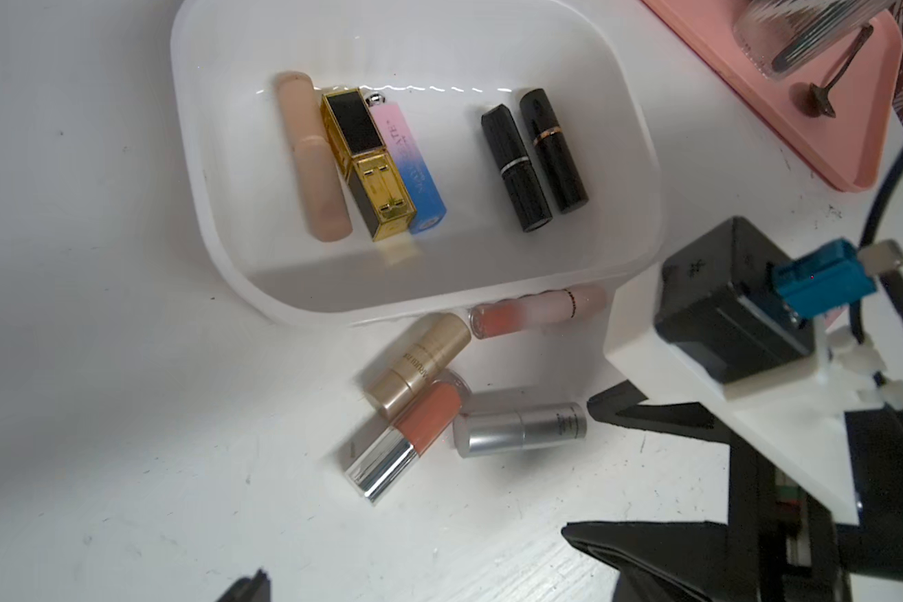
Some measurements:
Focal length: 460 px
If you counted objects on each side of the photo's vertical midline, which side's count, left or right, would include the tan tube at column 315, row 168?

left

Which is nearer the left edge of the frame, the black square-capped lipstick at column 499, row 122 or the tan tube?

the tan tube

